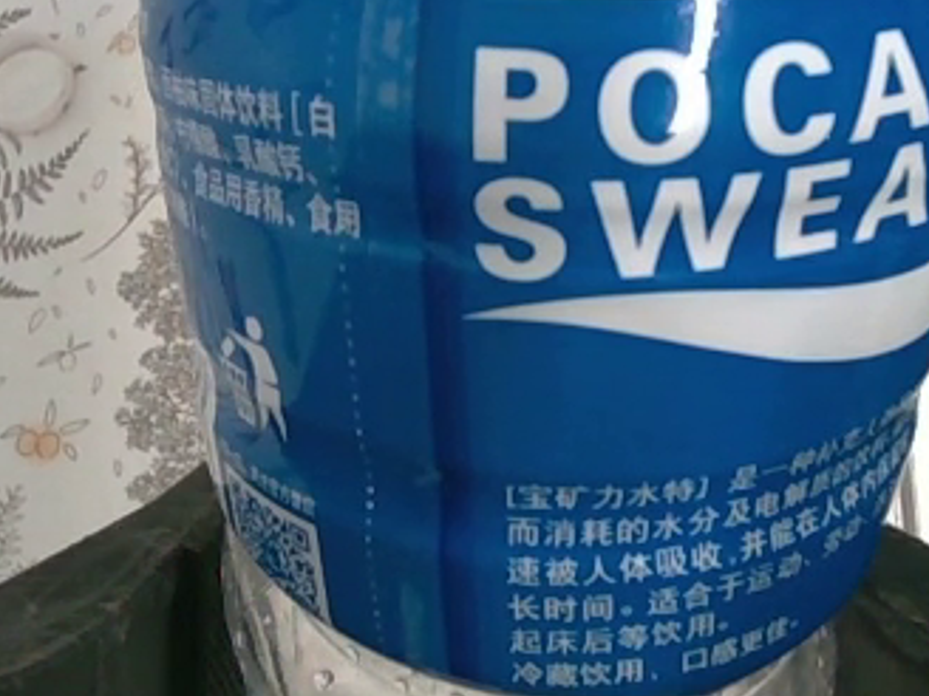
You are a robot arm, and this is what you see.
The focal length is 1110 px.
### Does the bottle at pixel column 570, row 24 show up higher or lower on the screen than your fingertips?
The bottle at pixel column 570, row 24 is higher in the picture.

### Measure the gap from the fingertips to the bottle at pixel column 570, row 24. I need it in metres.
0.096 m away.

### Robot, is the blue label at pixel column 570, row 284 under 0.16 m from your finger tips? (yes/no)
Yes

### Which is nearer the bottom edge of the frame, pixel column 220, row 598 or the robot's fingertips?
Pixel column 220, row 598 is closer to the bottom edge than the robot's fingertips.

